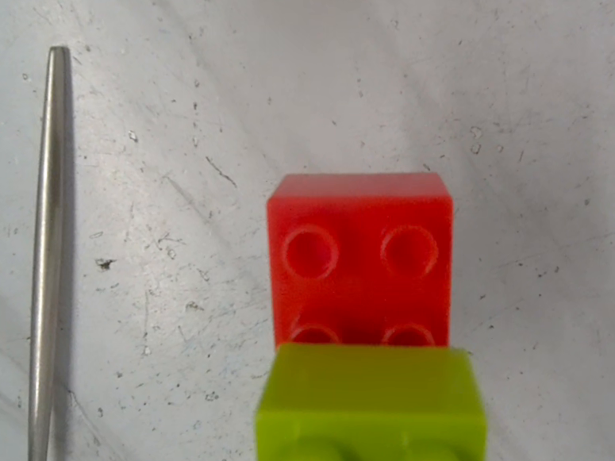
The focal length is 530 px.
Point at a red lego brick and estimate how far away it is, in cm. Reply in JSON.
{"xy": [357, 230], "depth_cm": 9.1}
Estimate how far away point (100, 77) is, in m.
0.175
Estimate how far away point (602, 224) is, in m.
0.191
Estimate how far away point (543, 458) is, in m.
0.218
